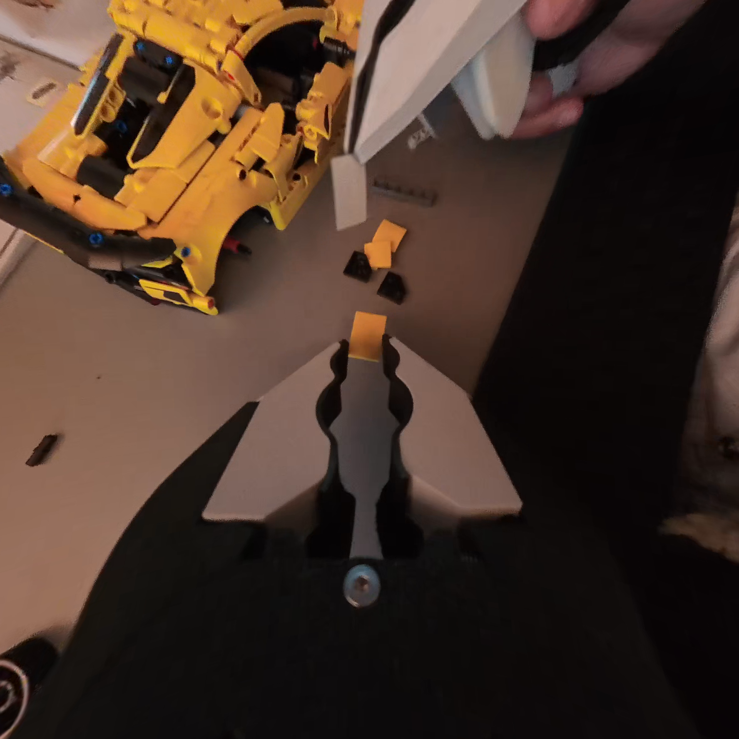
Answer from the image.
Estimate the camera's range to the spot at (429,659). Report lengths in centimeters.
4.2 centimeters, roughly.
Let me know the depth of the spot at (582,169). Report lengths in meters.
I'd say 0.191 meters.
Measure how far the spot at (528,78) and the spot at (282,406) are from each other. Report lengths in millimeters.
~154 millimeters
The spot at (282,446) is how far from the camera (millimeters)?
I'd say 79 millimeters.
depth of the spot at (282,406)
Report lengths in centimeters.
Somewhere near 9.3 centimeters.
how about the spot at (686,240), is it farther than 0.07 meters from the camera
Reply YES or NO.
YES.
